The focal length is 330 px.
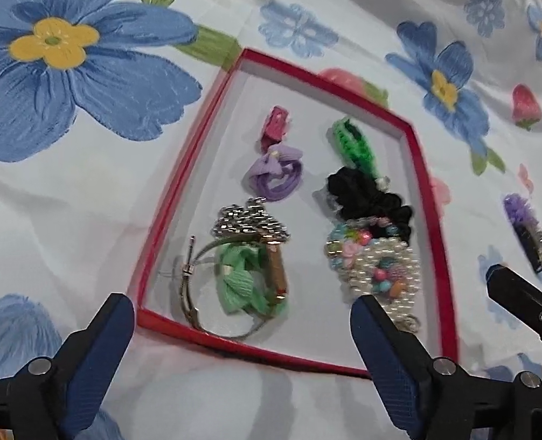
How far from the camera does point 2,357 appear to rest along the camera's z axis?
9.0 centimetres

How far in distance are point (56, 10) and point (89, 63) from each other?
9.9cm

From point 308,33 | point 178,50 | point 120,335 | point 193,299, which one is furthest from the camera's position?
point 308,33

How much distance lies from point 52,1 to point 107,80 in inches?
5.78

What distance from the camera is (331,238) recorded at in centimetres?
24.6

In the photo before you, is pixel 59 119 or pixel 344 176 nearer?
pixel 59 119

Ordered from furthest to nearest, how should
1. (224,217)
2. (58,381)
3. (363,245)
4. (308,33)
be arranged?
(308,33), (363,245), (224,217), (58,381)

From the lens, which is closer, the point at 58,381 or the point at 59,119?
the point at 58,381

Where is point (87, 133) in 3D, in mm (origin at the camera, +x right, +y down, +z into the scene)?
(-122, -57, 192)

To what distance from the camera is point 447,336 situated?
0.212 metres

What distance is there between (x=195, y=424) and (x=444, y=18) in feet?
2.242

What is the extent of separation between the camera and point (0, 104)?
0.552 feet

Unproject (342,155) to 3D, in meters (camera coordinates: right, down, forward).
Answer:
(0.069, -0.060, 0.307)

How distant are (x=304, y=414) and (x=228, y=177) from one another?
0.165m

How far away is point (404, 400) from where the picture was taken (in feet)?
0.241

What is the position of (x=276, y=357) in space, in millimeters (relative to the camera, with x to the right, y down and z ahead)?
(3, 67, 153)

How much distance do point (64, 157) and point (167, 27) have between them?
19.4cm

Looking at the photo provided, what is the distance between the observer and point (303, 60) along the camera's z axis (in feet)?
1.252

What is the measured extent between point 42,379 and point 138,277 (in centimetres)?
10.6

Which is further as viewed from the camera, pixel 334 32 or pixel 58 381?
pixel 334 32

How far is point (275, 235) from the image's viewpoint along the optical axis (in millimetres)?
223

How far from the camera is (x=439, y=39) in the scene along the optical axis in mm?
501

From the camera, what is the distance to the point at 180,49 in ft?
0.912
